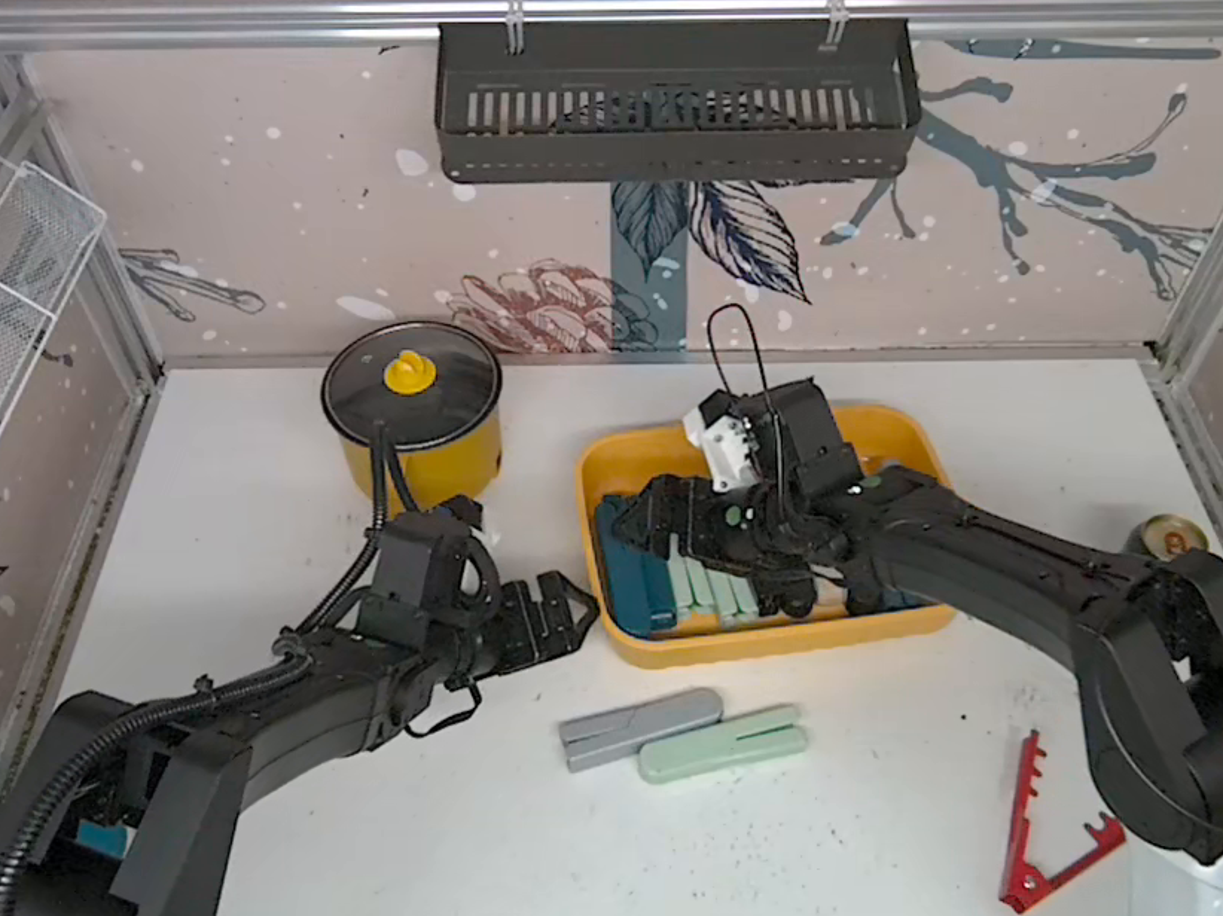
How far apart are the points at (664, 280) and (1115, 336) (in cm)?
53.8
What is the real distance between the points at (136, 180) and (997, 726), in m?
0.973
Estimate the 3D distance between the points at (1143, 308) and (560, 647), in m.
0.816
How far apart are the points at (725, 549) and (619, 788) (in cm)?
23.1
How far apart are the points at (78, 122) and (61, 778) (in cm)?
79.5
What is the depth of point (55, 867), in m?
0.470
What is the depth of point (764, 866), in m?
0.868
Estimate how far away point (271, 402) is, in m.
1.220
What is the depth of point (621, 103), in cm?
107.0
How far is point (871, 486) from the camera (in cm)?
73.9
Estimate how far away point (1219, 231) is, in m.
1.146
